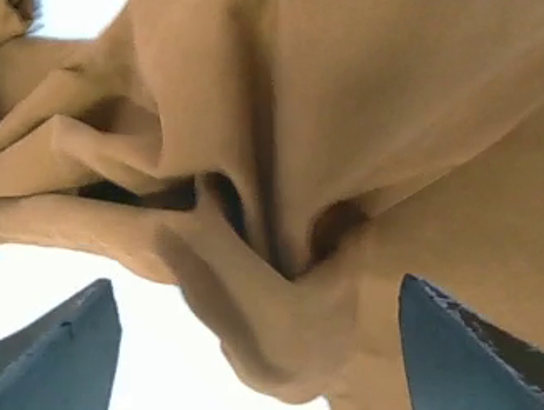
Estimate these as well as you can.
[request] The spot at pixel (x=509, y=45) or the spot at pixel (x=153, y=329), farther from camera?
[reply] The spot at pixel (x=153, y=329)
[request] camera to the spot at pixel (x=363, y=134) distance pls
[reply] 0.245 m
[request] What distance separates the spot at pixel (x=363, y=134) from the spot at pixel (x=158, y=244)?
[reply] 0.089 m
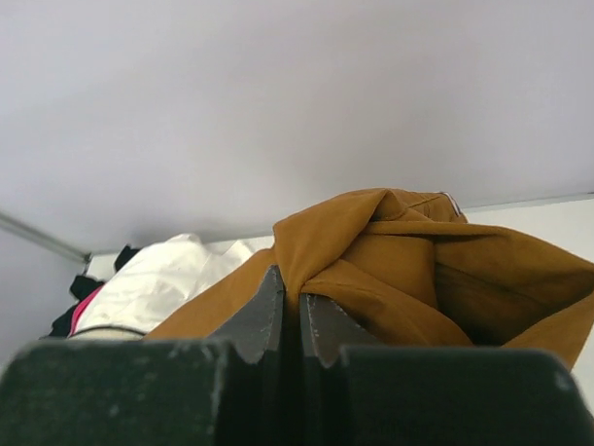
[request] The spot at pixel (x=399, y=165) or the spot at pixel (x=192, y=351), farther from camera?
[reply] The spot at pixel (x=399, y=165)
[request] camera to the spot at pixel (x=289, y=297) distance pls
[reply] 0.107 m
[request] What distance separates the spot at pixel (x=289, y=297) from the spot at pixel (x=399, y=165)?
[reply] 0.469 m
